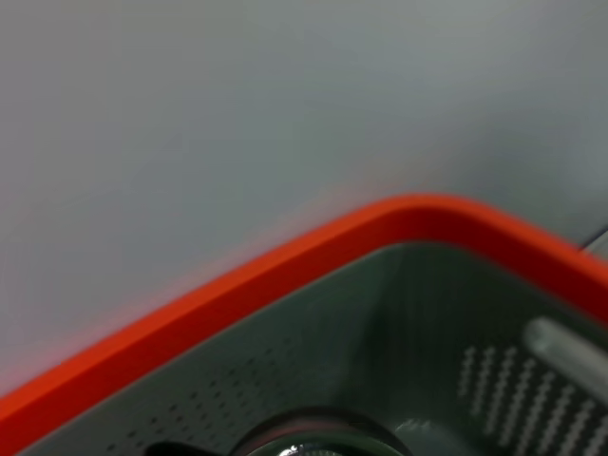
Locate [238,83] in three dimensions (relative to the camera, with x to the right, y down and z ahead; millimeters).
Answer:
(-21, -52, 204)

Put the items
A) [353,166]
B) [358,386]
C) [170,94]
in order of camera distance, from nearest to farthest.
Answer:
[170,94], [353,166], [358,386]

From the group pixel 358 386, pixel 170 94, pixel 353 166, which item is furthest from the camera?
pixel 358 386

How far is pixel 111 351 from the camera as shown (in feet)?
0.737

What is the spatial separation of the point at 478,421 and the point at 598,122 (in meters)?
0.208

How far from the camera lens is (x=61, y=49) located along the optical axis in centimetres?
16.2

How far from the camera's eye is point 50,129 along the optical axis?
0.173 meters

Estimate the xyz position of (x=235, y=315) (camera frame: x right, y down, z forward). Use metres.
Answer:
(-0.027, 0.036, 0.250)

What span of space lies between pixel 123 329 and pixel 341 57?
0.452 ft

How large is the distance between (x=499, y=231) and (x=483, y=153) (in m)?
0.088

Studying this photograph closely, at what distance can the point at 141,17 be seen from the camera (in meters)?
0.171

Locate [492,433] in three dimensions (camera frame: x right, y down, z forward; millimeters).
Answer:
(111, 115, 332)

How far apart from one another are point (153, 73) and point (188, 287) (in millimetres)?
95

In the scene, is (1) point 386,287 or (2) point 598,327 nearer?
(2) point 598,327

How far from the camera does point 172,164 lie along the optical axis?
0.206m

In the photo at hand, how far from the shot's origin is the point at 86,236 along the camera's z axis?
0.201m

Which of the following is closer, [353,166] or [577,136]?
[353,166]

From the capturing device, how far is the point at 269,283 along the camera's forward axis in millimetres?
252

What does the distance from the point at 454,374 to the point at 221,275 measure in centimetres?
15.7

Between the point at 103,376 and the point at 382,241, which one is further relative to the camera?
the point at 382,241

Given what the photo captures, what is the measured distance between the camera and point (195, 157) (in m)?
0.210

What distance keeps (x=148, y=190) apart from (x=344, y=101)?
0.089m

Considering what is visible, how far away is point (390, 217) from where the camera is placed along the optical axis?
10.46 inches
